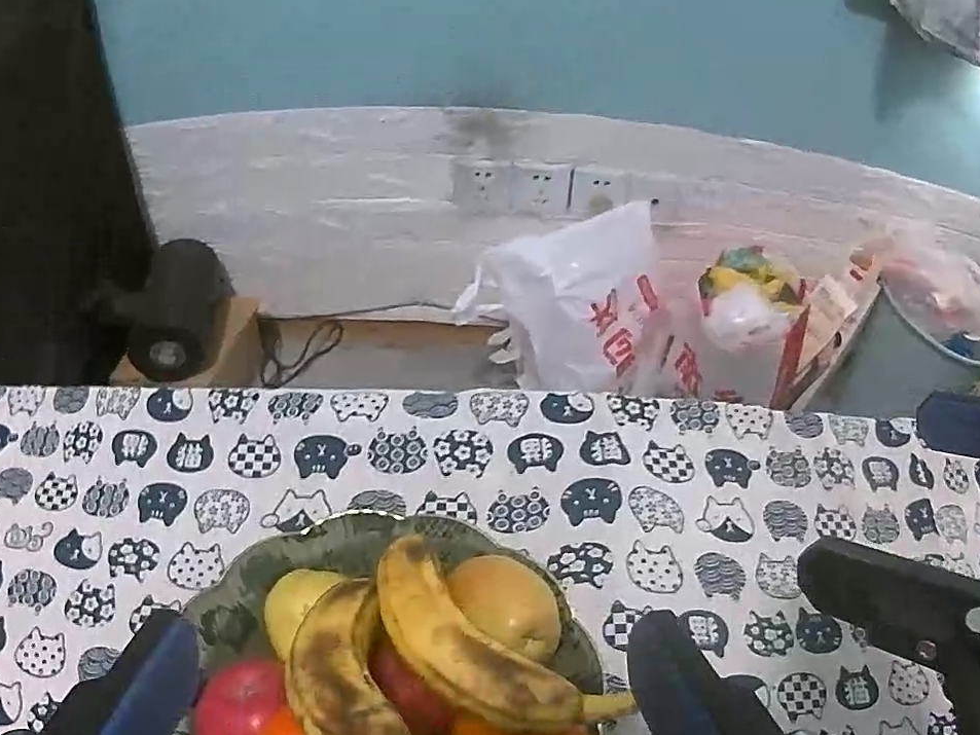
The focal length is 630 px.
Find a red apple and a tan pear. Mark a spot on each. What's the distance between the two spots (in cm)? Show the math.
Red apple: pixel (240, 719), depth ≈ 28.3 cm
Tan pear: pixel (507, 605), depth ≈ 29.2 cm
Gap across the image ≈ 14.3 cm
Depth gap = 29.2 - 28.3 = 0.9 cm
Distance = sqrt(gap across the image^2 + depth gap^2) = sqrt(14.3^2 + 0.9^2) = 14.3 cm
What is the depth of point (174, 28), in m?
0.694
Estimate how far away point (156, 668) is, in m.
0.099
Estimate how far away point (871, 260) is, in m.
0.761
